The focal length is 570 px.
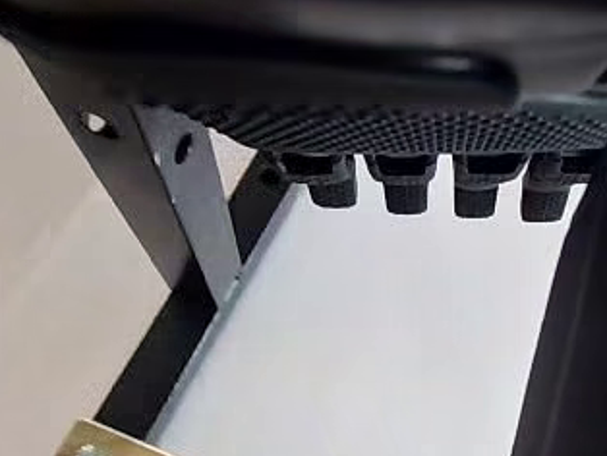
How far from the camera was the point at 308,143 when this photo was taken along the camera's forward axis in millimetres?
90

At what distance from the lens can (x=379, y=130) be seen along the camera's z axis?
0.078 meters

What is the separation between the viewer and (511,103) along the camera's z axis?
0.193ft

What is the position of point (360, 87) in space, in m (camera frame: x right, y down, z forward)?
(0.006, -0.014, 0.060)

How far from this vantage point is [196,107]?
7.6 centimetres

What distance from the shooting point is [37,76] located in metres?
0.117

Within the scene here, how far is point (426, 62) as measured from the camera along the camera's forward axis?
5.4 cm

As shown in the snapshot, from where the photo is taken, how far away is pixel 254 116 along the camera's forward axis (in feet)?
0.264

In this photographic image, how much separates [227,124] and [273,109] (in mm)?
12

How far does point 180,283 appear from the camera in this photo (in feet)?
0.717

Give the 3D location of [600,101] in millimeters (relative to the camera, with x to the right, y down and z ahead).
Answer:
(31, -14, 56)

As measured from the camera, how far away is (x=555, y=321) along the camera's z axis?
60 mm

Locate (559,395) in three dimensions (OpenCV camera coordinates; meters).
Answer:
(0.026, 0.017, 0.055)
